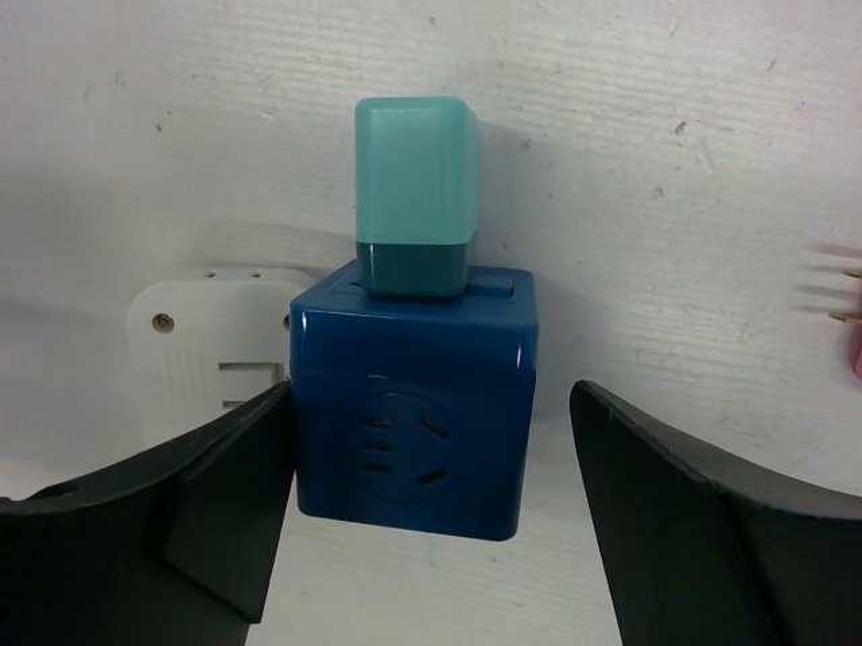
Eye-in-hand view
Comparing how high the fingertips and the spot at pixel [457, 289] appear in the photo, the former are lower.
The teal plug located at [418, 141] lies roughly 0.068 m from the fingertips.
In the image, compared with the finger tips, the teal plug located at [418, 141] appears higher.
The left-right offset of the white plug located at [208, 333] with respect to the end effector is 0.081 m to the left.
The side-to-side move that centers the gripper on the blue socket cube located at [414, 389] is 0.005 m to the left.
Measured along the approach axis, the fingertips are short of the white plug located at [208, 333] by 0.036 m.
